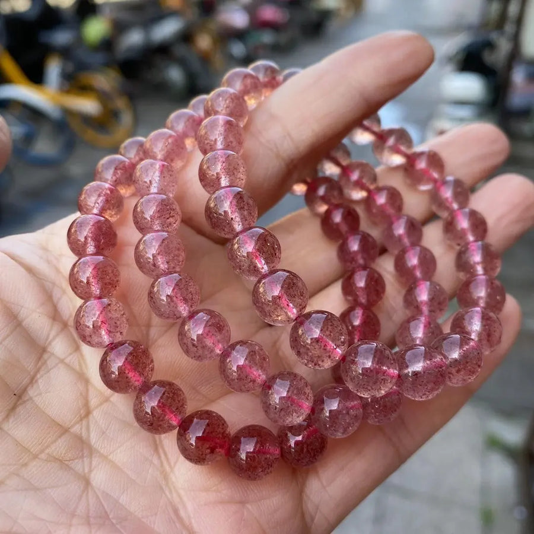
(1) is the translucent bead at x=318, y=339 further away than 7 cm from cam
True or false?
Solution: True.
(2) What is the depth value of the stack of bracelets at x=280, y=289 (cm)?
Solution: 13.0 cm.
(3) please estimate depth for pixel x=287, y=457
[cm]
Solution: 13.3 cm.
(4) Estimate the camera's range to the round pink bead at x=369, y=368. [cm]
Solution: 12.7 cm.
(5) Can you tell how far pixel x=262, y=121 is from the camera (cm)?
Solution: 15.9 cm.
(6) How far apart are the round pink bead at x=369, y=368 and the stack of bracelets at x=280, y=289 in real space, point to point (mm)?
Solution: 19 mm.
